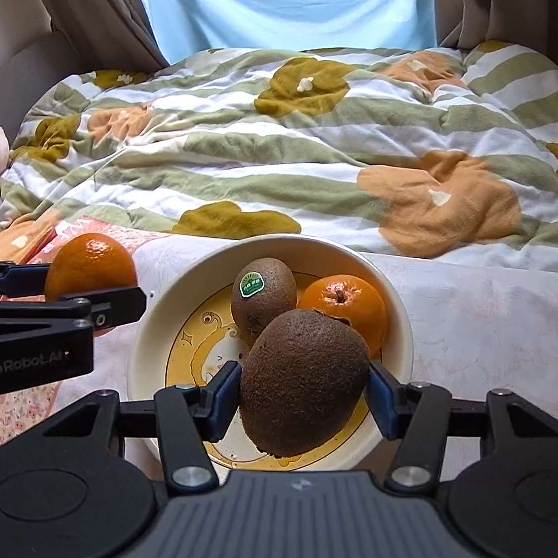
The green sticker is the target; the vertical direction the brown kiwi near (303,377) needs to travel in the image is up.
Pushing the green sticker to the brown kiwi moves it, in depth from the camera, closer
